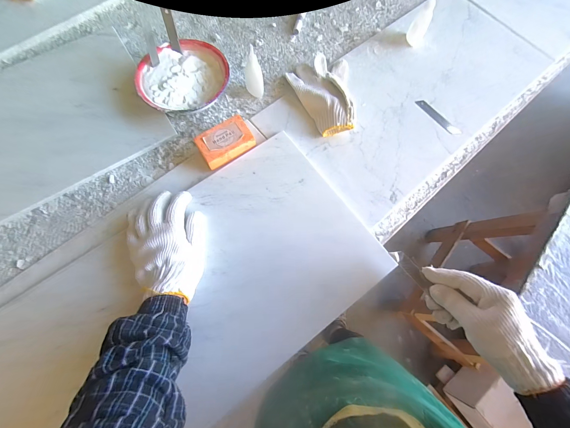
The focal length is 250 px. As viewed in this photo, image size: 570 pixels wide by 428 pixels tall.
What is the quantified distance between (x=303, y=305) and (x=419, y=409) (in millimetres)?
186

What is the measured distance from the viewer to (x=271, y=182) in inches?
17.01

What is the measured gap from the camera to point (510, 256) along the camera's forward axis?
0.96 metres

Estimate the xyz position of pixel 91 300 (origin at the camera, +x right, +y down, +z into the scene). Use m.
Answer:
(-0.293, 0.131, 0.381)

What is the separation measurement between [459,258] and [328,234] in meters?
1.15

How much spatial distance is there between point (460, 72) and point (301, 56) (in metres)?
0.33

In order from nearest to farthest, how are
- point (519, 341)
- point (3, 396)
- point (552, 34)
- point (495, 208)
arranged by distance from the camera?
point (519, 341) < point (3, 396) < point (552, 34) < point (495, 208)

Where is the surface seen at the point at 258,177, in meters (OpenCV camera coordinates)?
(-0.045, -0.062, 0.434)

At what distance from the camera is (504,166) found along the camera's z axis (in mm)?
1345

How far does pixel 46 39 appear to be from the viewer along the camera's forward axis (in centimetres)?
52.2

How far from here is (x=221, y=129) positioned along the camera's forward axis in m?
0.44

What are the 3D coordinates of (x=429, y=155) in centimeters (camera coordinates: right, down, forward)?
(26.9, -10.9, 46.8)

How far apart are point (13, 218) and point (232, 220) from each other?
359 mm

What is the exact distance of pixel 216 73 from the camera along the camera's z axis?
0.49 metres

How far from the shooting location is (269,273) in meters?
0.39

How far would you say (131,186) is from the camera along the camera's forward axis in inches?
17.40

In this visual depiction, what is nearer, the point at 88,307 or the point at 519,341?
the point at 519,341

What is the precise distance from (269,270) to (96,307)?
26.5 centimetres

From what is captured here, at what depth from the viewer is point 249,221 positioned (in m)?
0.41

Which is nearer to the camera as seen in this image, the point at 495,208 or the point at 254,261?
the point at 254,261

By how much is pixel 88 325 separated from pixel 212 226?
8.98 inches

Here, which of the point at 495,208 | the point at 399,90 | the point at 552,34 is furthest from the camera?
the point at 495,208

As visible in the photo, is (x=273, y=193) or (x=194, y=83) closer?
(x=273, y=193)
